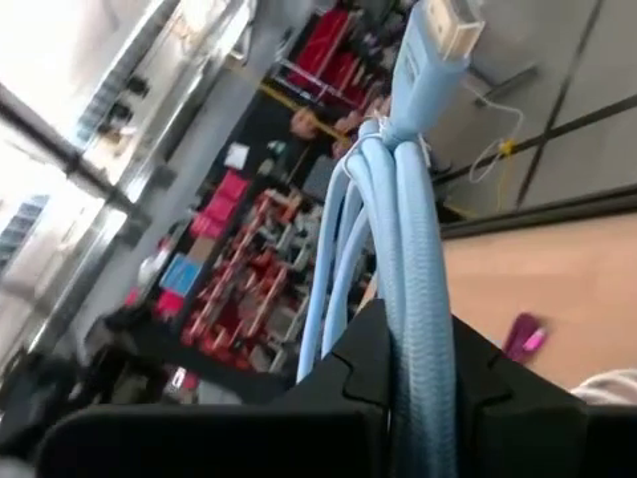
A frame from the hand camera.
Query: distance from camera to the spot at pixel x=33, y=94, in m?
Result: 3.201 meters
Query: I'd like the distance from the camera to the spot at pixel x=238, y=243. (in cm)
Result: 236.3 centimeters
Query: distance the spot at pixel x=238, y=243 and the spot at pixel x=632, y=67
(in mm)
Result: 2096 millimeters
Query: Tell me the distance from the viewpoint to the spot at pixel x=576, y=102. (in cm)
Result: 208.2 centimeters
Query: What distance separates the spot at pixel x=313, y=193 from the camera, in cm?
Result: 238.2 centimeters
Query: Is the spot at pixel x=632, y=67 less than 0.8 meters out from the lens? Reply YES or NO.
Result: NO
